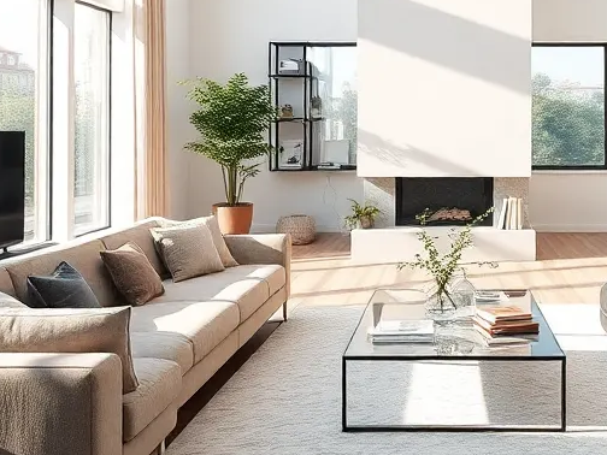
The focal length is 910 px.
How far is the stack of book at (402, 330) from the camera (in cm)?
441.4
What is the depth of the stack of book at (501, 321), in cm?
437.9
